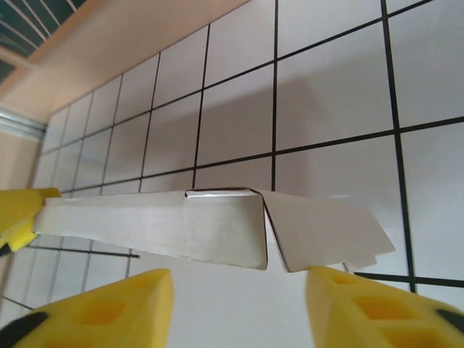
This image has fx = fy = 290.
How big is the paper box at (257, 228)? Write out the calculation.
Real size ≈ 24.9 cm
Opposite edges: (48, 198), (393, 249)
Size in the image = sqrt((393 - 48)^2 + (249 - 198)^2) = 349 px
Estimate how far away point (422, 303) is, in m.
0.065
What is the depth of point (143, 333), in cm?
6.8
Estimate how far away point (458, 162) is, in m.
0.176
